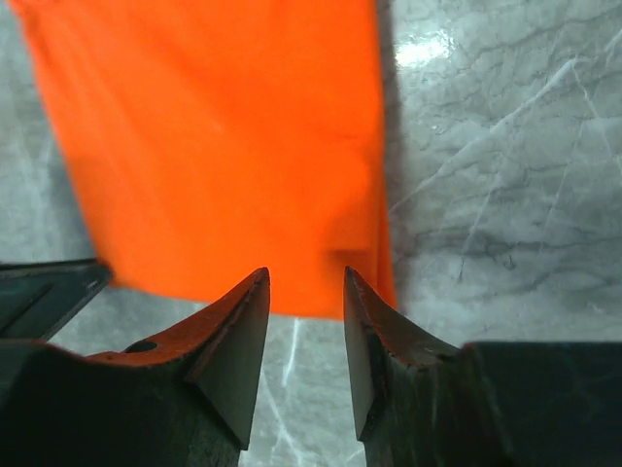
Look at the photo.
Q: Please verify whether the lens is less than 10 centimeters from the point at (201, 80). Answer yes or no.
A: no
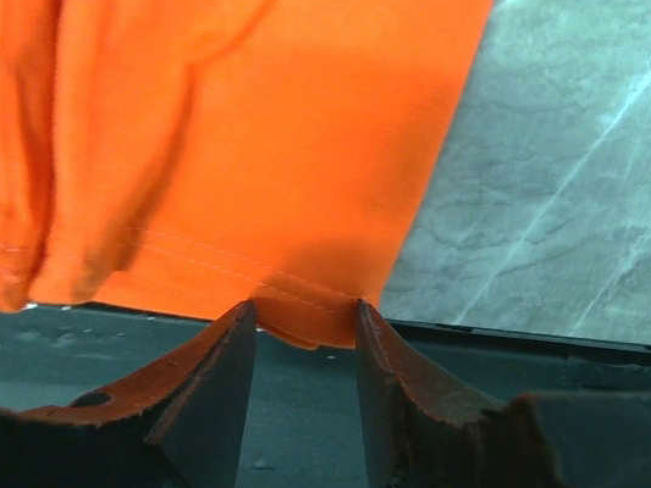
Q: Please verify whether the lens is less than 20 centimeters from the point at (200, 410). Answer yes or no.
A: yes
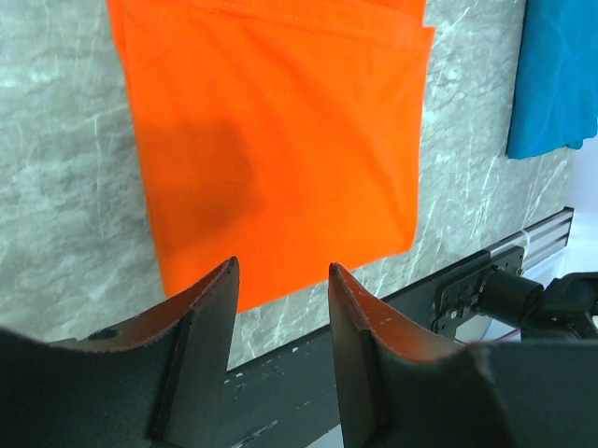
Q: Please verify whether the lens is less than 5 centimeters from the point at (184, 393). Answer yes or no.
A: no
